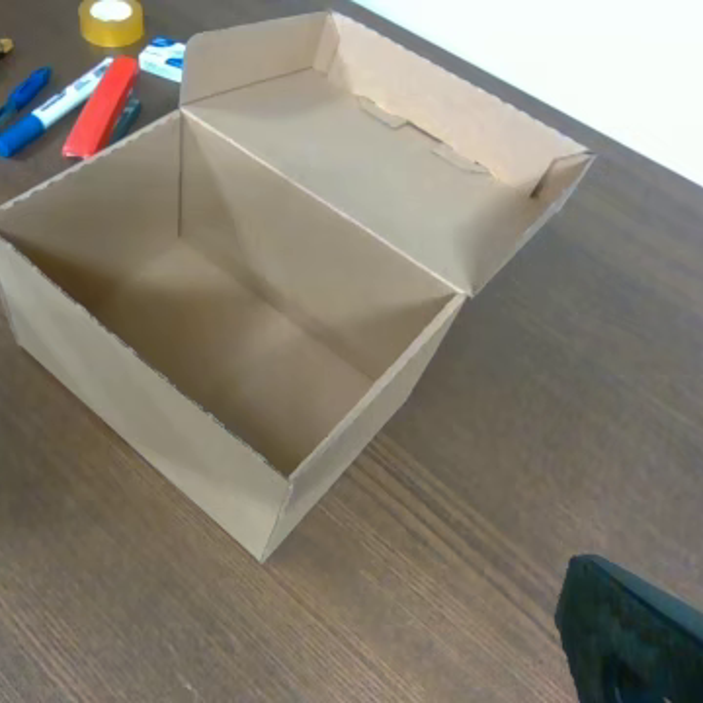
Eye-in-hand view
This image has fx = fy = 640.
tool tip to the box at pixel (241, 270), distance please
Answer:
32.9 centimeters
